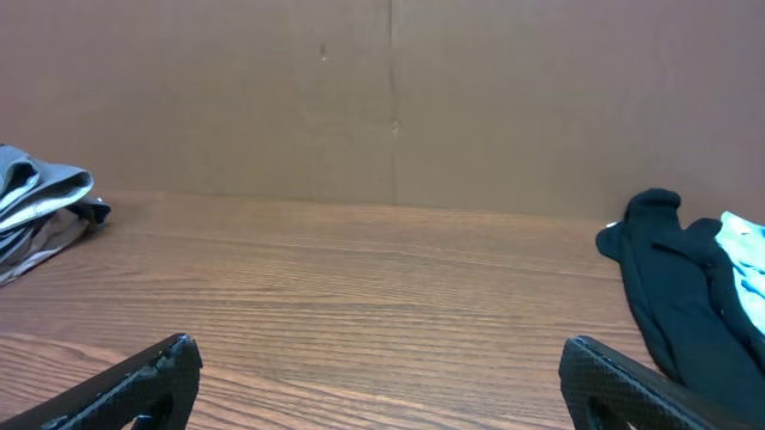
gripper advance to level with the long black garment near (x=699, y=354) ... 0.17 m.
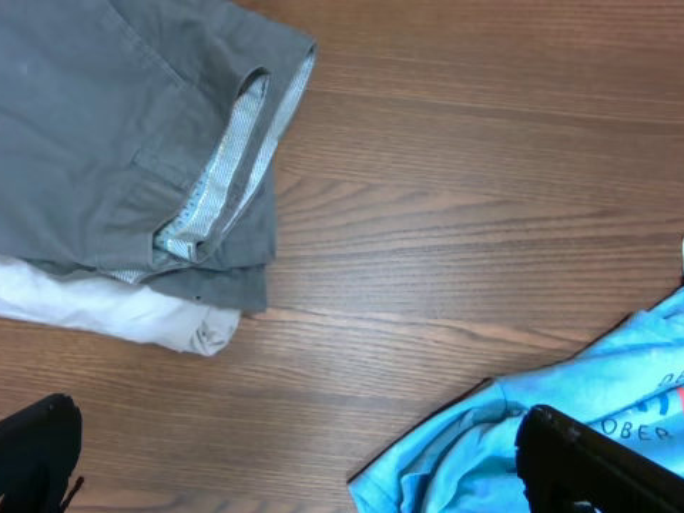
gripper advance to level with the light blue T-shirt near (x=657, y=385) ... 0.24 m.
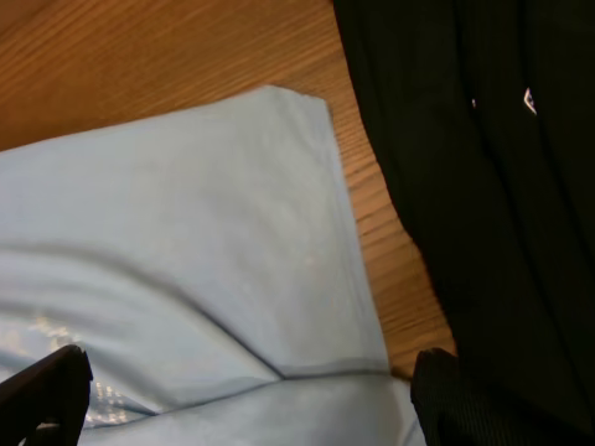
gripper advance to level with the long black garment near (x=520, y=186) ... 0.15 m.
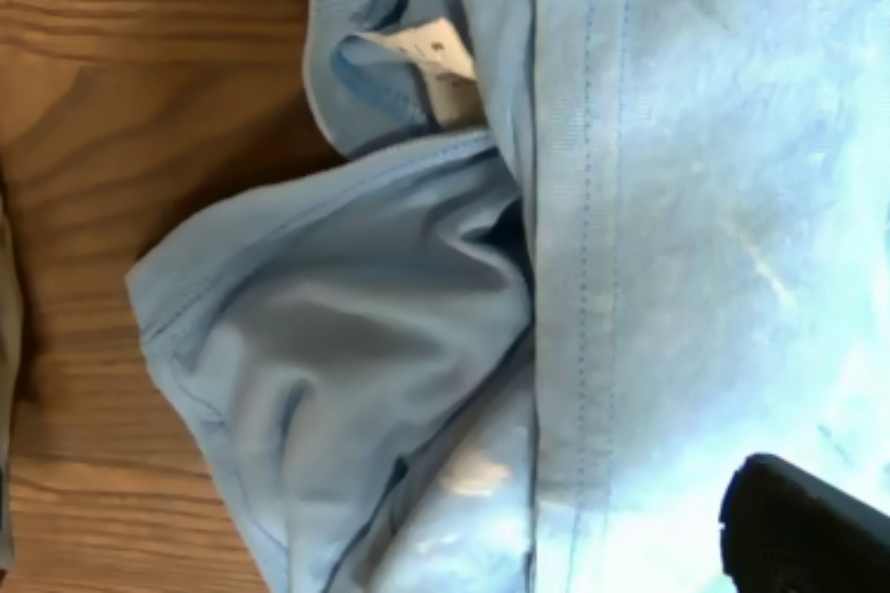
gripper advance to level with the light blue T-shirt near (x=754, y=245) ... 0.07 m.
